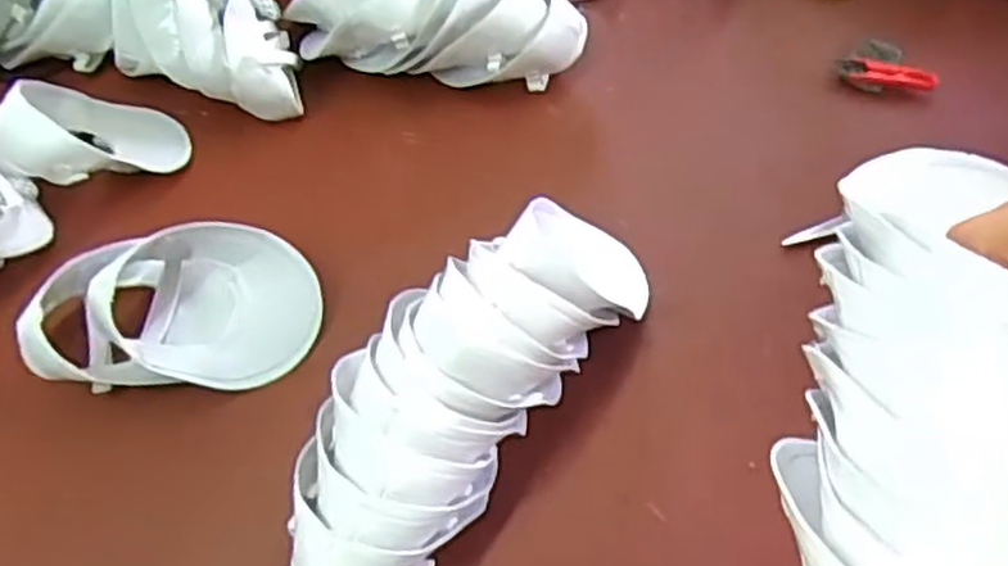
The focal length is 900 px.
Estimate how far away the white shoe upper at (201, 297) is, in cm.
68.7
